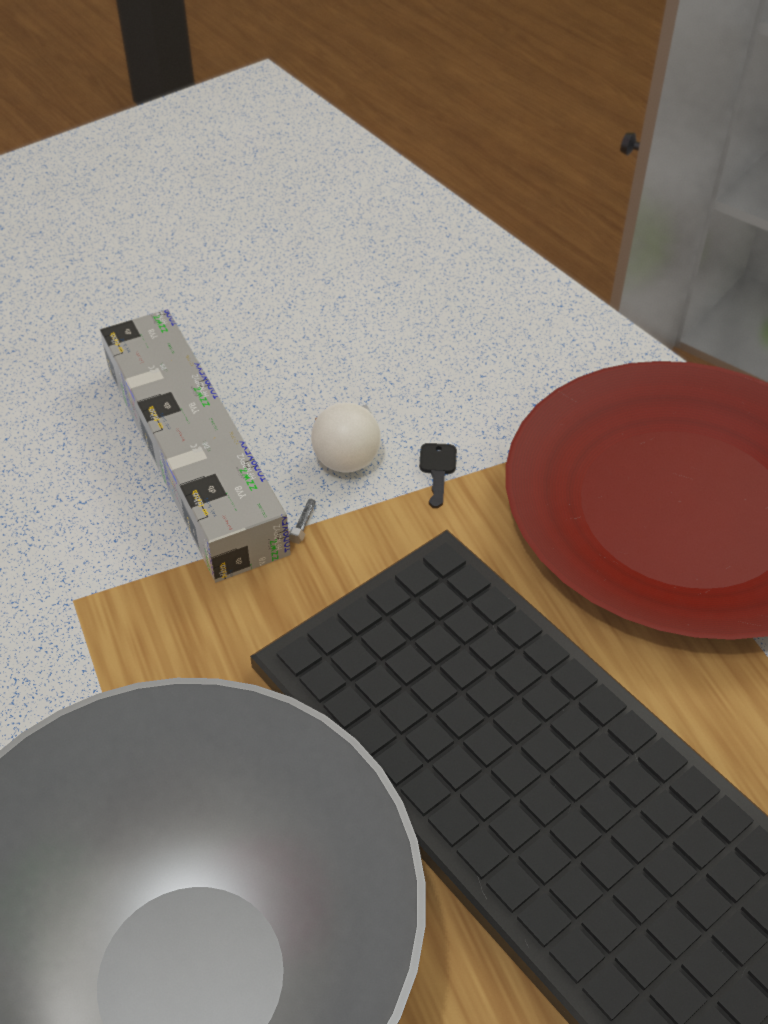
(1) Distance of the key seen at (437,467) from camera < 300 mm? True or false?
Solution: false
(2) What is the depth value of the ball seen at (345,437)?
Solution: 654 mm
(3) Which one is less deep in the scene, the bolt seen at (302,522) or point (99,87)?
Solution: the bolt seen at (302,522)
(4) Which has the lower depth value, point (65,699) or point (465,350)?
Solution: point (65,699)
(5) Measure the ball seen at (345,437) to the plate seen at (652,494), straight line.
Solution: 176 mm
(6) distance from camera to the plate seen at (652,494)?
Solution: 668 mm
